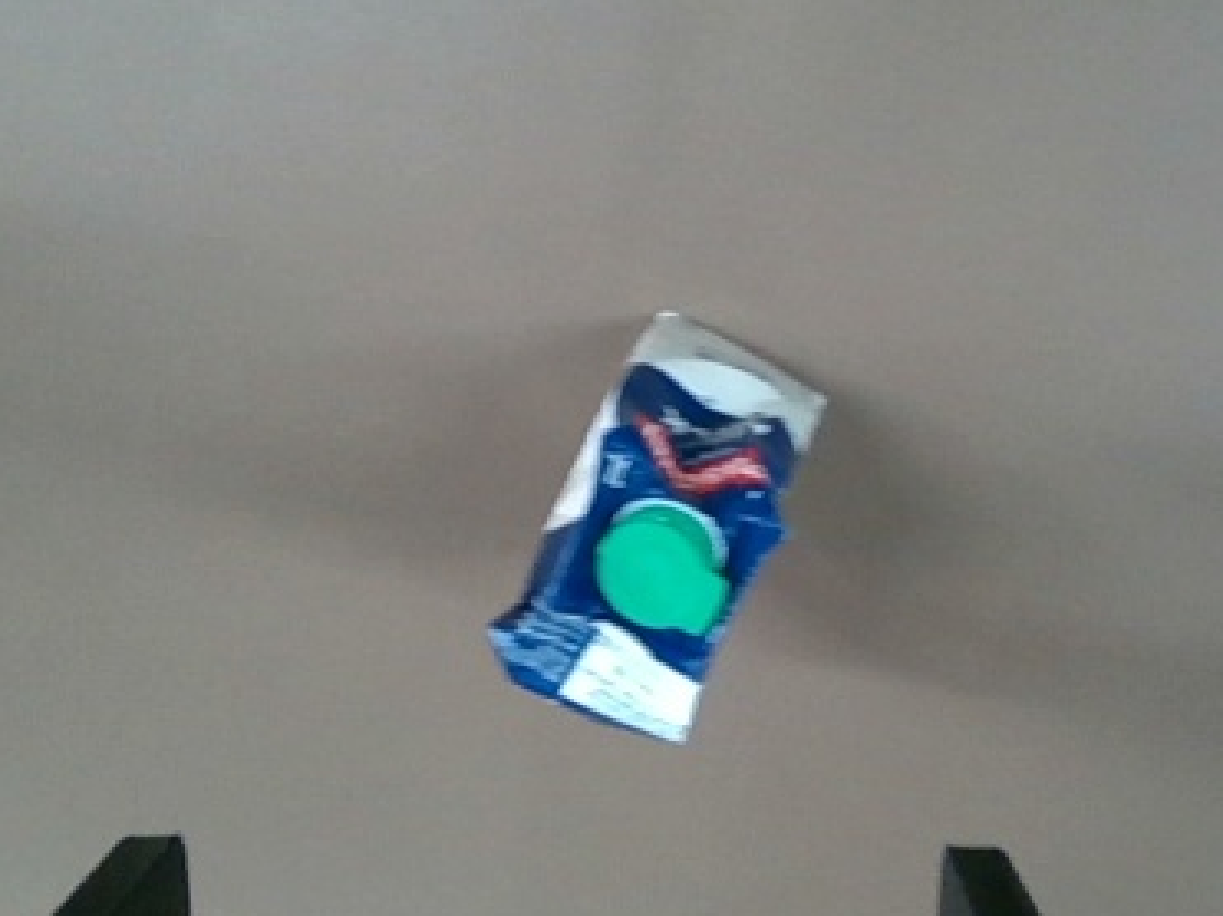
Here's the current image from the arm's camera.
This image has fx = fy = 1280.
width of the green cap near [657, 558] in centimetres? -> 3.3 centimetres.
